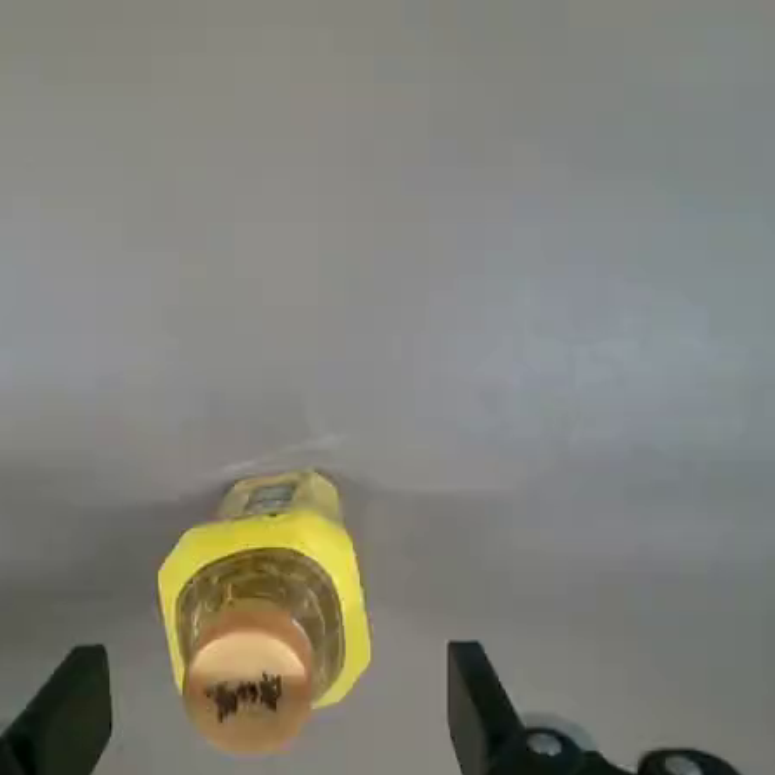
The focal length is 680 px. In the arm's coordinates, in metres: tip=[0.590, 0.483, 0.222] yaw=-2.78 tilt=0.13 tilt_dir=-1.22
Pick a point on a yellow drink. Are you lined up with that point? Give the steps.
Yellow drink: at (263, 600)
Where the gripper would land: (283, 655)
Error right in the image ≈ -0.005 m
Error up in the image ≈ 0.012 m
Image right, in the arm's axes = (cos(yaw), sin(yaw)) = (cos(-2.78), sin(-2.78)) = (-0.935, -0.354)
Image up, in the arm's axes = (-sin(yaw), cos(yaw)) = (0.354, -0.935)
Move = error right × image right + error up × image up = -0.005 × (-0.935, -0.354) + 0.012 × (0.354, -0.935) = (0.009, -0.009) m
Goal = tip + move = (0.590, 0.483) + (0.009, -0.009) = (0.599, 0.474) m
Length of the move = √(0.009² + (-0.009)²) = 0.013 m
Lined up (within 0.02 m)? 0.013 < 0.02, so yes
